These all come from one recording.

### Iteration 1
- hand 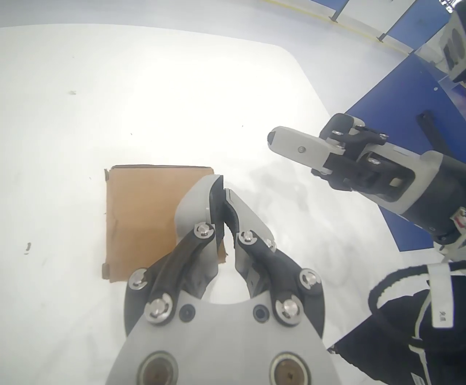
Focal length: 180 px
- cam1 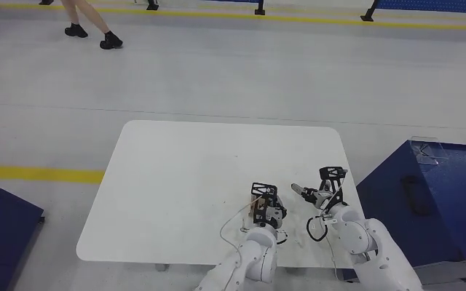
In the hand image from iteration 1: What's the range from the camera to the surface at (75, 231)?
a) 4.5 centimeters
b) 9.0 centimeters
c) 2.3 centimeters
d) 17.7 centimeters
d)
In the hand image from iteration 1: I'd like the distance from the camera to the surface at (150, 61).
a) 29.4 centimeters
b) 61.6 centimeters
a)

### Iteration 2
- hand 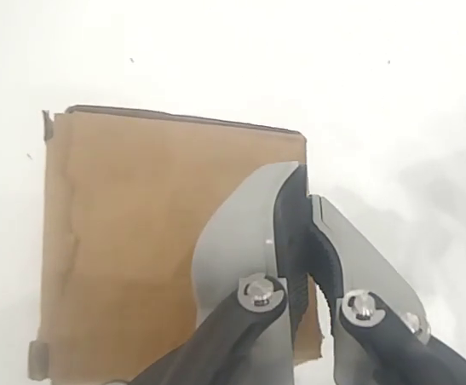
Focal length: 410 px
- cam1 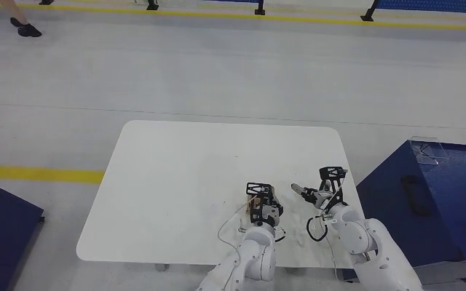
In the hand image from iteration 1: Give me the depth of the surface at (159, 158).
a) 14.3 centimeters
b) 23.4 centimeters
b)
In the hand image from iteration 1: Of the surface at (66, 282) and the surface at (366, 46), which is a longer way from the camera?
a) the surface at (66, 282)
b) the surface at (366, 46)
b)
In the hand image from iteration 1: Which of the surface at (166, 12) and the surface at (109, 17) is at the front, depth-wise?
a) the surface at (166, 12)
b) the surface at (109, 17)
b)
